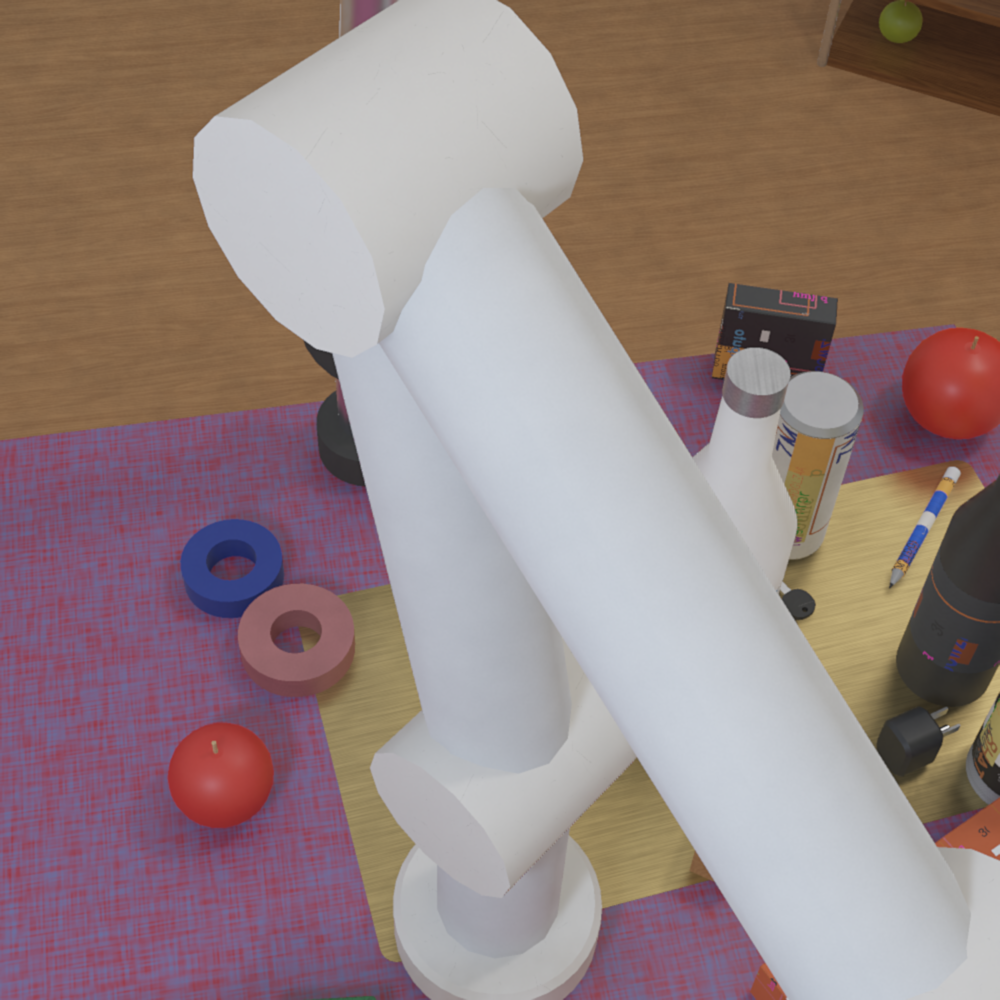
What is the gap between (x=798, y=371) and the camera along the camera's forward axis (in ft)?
3.810

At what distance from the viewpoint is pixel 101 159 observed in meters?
2.699

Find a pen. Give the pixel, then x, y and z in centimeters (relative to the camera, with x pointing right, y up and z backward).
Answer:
[924,525], at (28.2, -1.7, -109.6)

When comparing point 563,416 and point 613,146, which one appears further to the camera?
point 613,146

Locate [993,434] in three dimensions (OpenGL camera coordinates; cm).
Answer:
(34.7, 4.6, -115.9)

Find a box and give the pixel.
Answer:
[776, 327]

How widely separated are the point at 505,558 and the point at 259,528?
0.459 meters

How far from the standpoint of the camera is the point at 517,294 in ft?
1.678

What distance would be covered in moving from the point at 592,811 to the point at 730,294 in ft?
1.236

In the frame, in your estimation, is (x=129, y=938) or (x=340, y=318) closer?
(x=340, y=318)

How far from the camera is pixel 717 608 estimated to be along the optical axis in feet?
1.672

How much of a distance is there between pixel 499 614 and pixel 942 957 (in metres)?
0.222

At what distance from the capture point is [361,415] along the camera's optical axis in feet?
1.938

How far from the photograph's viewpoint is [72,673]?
3.346 feet

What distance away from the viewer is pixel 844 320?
8.290 ft

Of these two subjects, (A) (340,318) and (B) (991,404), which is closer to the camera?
(A) (340,318)

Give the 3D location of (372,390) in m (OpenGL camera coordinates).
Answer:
(-0.044, 0.038, -0.574)

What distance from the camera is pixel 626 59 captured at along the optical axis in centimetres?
289.5

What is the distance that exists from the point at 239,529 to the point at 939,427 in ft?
1.564
